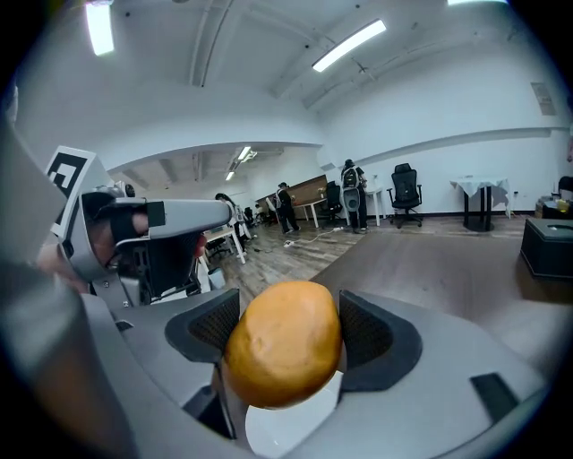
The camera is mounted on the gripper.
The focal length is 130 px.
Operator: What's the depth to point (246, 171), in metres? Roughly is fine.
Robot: 6.70
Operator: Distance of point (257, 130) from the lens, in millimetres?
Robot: 2197
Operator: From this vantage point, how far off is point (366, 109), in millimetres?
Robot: 2160
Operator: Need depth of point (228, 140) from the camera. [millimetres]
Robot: 1927
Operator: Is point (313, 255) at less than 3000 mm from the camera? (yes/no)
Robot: yes
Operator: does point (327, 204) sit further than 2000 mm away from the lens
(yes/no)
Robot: yes
